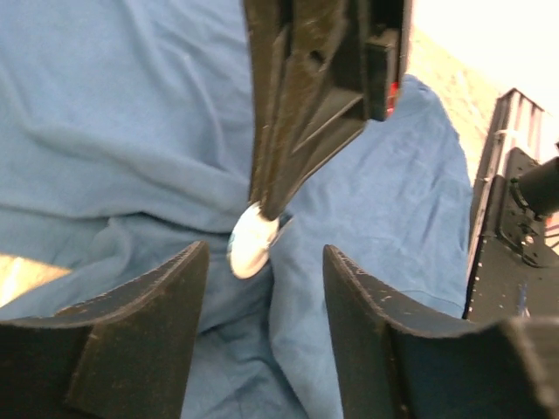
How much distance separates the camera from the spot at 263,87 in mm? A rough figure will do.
153 mm.
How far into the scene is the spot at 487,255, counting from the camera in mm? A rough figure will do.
395 mm.
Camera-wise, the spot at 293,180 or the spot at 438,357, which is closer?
The spot at 438,357.
